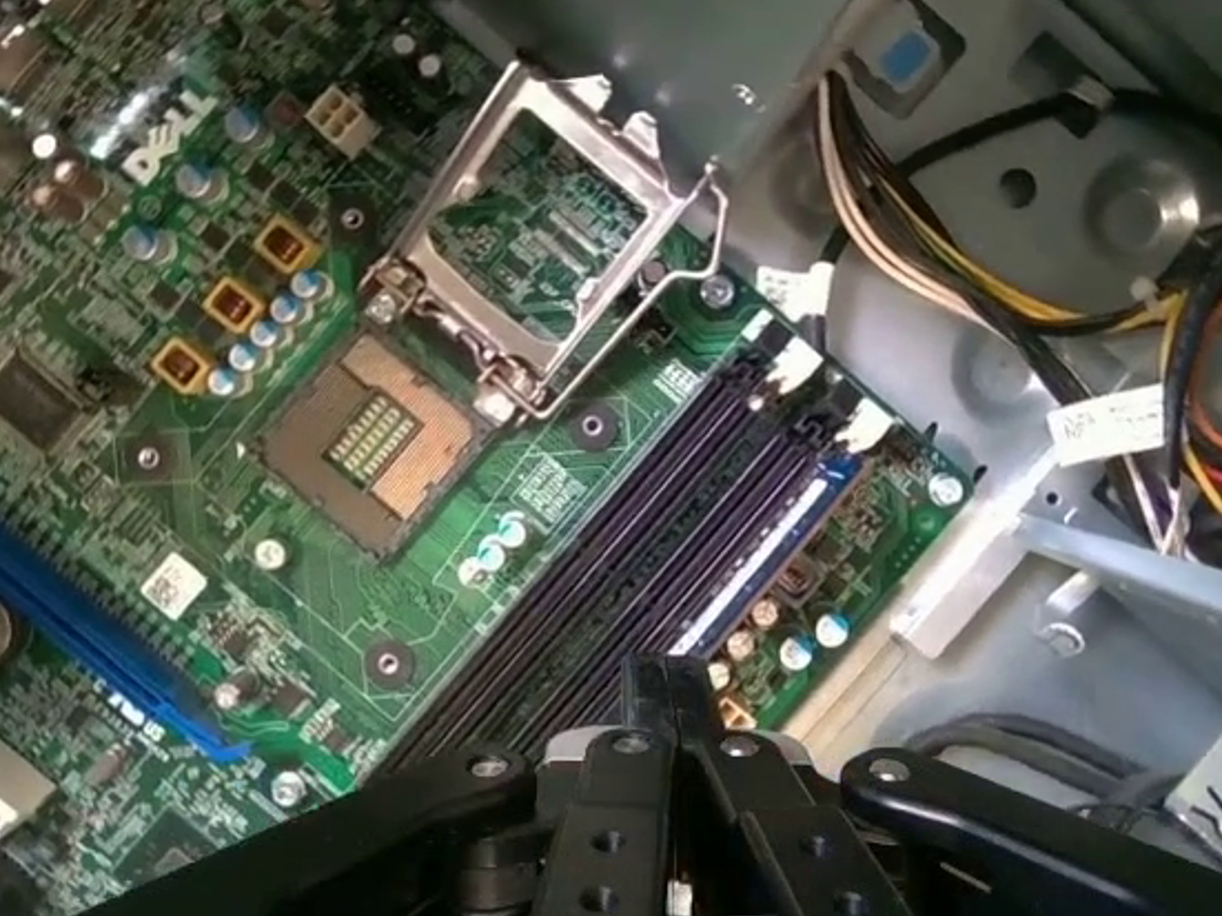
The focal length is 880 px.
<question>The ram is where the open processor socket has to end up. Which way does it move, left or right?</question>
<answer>right</answer>
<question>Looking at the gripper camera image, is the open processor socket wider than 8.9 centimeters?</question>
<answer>no</answer>
